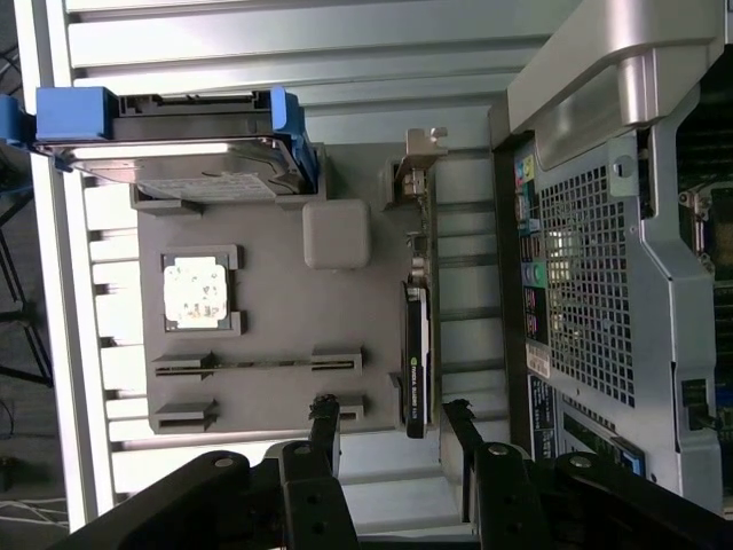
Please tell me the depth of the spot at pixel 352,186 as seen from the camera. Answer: The distance between the lens and the spot at pixel 352,186 is 329 millimetres.
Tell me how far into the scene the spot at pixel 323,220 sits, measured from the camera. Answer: Measured from the camera, the spot at pixel 323,220 is 190 millimetres away.
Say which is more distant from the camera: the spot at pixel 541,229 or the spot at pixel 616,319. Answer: Looking at the spot at pixel 541,229 and the spot at pixel 616,319, the one further back is the spot at pixel 541,229.
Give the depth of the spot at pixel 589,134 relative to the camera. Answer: Judging by eye, the spot at pixel 589,134 is 220 millimetres from the camera.
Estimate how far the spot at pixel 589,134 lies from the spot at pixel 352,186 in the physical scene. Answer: The straight-line distance between the spot at pixel 352,186 and the spot at pixel 589,134 is 162 millimetres.
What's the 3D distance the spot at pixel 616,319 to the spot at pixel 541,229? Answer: As the crow flies, the spot at pixel 616,319 to the spot at pixel 541,229 is 93 millimetres.
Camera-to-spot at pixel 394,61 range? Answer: The depth at the spot at pixel 394,61 is 332 millimetres.
